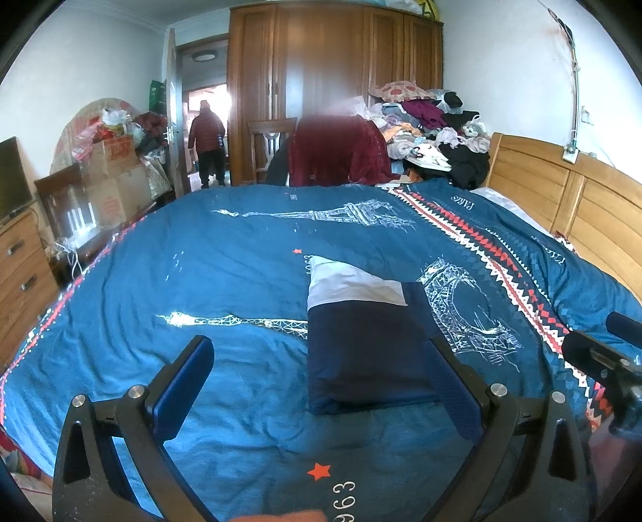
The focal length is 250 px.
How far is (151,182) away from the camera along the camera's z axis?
5.369 ft

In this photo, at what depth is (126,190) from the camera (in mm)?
1285

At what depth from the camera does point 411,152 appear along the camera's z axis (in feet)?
4.847

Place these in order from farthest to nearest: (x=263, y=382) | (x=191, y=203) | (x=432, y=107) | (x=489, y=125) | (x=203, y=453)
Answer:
(x=432, y=107) → (x=489, y=125) → (x=191, y=203) → (x=263, y=382) → (x=203, y=453)

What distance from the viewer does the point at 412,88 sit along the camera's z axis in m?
1.505

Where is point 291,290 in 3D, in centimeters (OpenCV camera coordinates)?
(-6.9, 5.0, 57.9)

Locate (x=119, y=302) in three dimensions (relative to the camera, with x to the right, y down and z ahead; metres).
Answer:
(-0.507, 0.082, 0.470)

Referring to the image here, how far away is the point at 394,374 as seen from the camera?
14.23 inches

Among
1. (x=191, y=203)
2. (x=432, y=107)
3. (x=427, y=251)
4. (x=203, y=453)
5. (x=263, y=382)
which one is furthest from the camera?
(x=432, y=107)

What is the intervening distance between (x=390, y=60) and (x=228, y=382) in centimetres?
253.0

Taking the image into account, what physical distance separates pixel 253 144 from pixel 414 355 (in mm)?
2112

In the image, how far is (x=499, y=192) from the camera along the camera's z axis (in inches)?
46.61

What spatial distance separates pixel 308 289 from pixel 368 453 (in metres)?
0.394

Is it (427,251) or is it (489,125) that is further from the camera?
(489,125)

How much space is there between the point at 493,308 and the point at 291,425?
526mm

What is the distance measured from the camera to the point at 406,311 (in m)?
0.486

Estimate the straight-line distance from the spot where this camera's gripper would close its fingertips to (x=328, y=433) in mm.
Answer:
259

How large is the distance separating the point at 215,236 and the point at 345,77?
1.918 metres

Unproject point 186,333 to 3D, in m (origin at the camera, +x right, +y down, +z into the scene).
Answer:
(-0.272, 0.130, 0.440)

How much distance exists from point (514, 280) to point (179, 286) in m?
0.945

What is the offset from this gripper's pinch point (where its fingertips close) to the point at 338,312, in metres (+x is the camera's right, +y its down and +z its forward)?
(0.035, 0.048, 0.348)

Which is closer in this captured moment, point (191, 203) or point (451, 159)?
point (191, 203)

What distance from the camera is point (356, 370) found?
365mm

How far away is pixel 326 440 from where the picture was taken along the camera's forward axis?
0.945ft

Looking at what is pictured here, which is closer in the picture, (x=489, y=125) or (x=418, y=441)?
(x=418, y=441)

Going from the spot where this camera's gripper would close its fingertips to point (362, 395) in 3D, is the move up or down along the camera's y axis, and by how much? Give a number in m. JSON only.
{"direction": "down", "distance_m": 0.150}

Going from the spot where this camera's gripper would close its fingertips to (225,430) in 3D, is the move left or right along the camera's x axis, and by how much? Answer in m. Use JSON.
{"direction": "left", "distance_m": 0.138}
